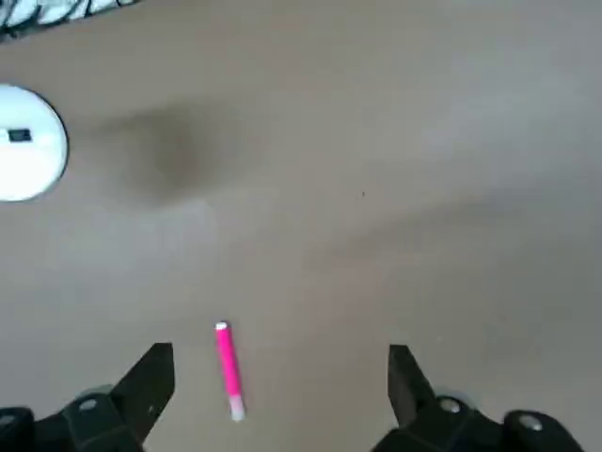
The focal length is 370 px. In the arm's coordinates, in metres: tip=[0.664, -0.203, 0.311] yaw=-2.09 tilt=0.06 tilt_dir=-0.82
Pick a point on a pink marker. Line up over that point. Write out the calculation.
Pink marker: pixel (227, 369)
Going straight down, the gripper lands at: (296, 253)
Error right in the image ≈ -0.092 m
Error up in the image ≈ -0.153 m
Image right, in the arm's axes = (cos(yaw), sin(yaw)) = (cos(-2.09), sin(-2.09)) = (-0.496, -0.868)
Image up, in the arm's axes = (-sin(yaw), cos(yaw)) = (0.868, -0.496)
Move = error right × image right + error up × image up = -0.092 × (-0.496, -0.868) + (-0.153) × (0.868, -0.496) = (-0.087, 0.156) m
Goal = tip + move = (0.664, -0.203) + (-0.087, 0.156) = (0.577, -0.047) m
Length of the move = √((-0.087)² + 0.156²) = 0.179 m
Lined up before moving (within 0.02 m)? 0.179 ≥ 0.02, so no
